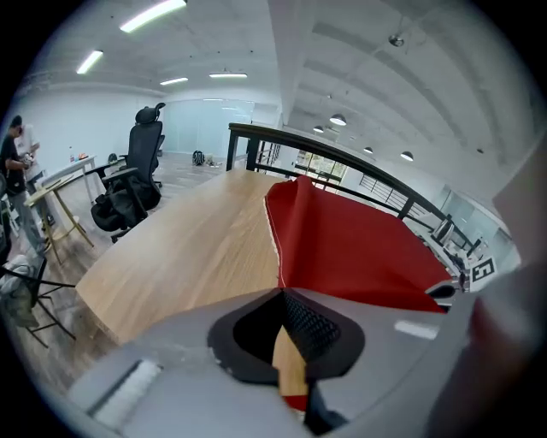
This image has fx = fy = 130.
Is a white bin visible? nope
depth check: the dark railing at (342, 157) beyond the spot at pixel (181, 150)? nope
